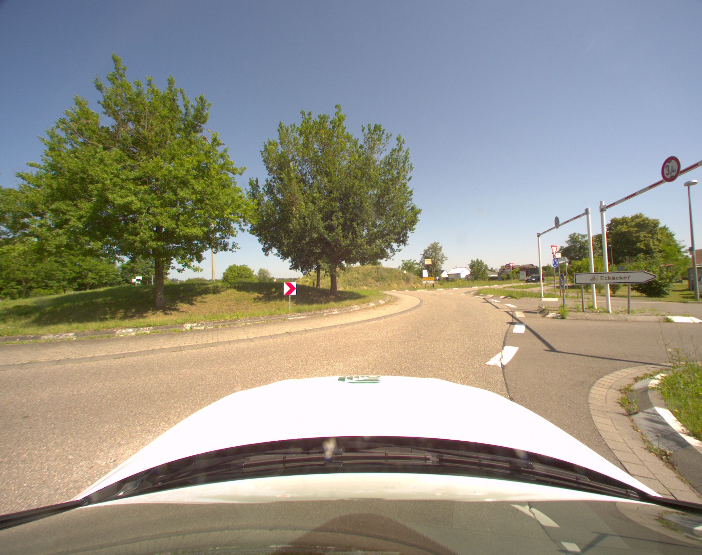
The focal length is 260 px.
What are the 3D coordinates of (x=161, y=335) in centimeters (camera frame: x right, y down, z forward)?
(-520, 156, 701)

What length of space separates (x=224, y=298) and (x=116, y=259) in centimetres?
455

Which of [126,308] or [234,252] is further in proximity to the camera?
[234,252]

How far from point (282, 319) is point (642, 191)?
37.2ft

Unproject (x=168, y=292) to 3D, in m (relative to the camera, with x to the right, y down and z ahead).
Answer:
(-8.88, 0.76, 12.47)

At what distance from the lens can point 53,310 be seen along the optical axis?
10.1m

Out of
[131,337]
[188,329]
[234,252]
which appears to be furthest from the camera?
[234,252]

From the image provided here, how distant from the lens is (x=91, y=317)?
931cm

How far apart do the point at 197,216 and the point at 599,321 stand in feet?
46.7

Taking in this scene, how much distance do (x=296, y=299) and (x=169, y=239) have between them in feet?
19.6

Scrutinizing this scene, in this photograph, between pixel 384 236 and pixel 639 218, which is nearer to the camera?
pixel 384 236

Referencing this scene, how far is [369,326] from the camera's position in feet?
26.6

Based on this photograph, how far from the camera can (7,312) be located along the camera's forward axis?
10250 millimetres

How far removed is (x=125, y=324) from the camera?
7.65m

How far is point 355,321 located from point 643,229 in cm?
6112

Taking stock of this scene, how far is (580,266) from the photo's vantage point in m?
27.9

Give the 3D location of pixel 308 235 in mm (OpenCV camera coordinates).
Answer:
(-2071, -1776, 11585)

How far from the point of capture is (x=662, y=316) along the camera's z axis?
8167 mm

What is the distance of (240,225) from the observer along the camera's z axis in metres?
12.1

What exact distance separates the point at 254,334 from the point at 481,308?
31.5ft

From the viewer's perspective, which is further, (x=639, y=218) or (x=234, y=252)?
(x=639, y=218)

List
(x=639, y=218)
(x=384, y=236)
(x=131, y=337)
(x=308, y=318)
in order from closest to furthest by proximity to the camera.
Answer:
(x=131, y=337) → (x=308, y=318) → (x=384, y=236) → (x=639, y=218)

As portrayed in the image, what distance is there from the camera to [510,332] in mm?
7012
